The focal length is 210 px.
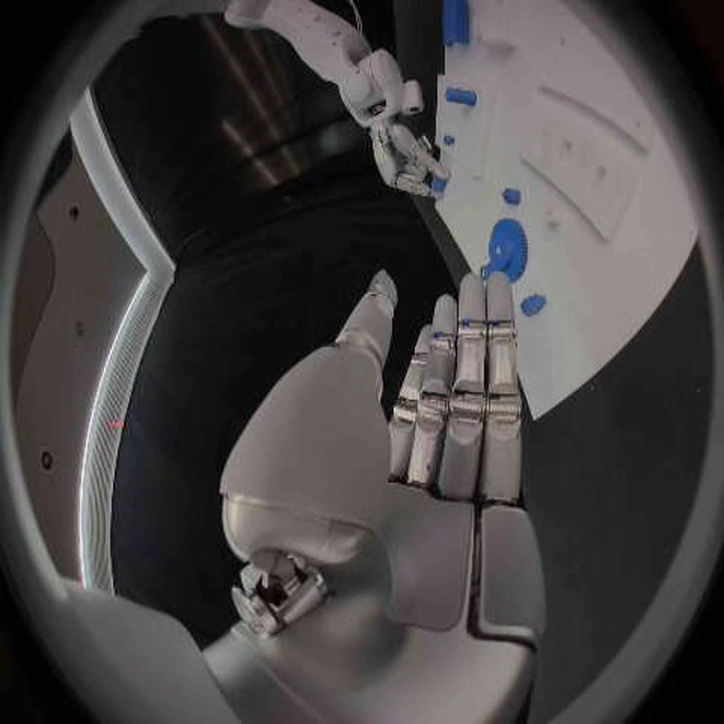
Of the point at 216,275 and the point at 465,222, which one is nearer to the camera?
the point at 465,222

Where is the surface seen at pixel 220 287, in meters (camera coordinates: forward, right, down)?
(1.025, -0.880, -0.362)

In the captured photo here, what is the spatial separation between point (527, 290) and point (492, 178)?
0.121 meters

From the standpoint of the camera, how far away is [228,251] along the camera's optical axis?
118.7 cm

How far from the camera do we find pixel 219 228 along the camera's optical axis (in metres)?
1.214

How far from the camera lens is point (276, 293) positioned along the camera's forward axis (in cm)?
93.9

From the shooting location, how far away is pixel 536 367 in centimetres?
18.3

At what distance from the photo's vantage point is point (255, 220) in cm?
130.0

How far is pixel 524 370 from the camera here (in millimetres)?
202

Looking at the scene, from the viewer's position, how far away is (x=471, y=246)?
0.285 meters

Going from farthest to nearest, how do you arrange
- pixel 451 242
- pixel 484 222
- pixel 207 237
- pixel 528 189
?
pixel 207 237
pixel 451 242
pixel 484 222
pixel 528 189

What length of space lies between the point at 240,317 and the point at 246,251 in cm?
51.6

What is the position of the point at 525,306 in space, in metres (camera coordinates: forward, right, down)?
(0.163, 0.158, -0.043)

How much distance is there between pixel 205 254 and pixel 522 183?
6.040 ft

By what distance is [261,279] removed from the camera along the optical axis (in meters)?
1.001

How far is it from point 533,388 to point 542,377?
0.018 m

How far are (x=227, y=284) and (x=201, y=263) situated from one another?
18.96 inches

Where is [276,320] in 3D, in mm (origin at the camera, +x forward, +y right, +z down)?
(861, -401, -149)

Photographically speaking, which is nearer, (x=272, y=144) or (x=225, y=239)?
(x=272, y=144)

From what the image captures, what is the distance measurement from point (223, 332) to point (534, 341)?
112.5 centimetres

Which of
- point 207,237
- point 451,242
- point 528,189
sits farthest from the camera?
point 207,237

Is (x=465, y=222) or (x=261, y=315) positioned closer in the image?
(x=465, y=222)

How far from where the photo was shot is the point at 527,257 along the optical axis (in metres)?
0.168
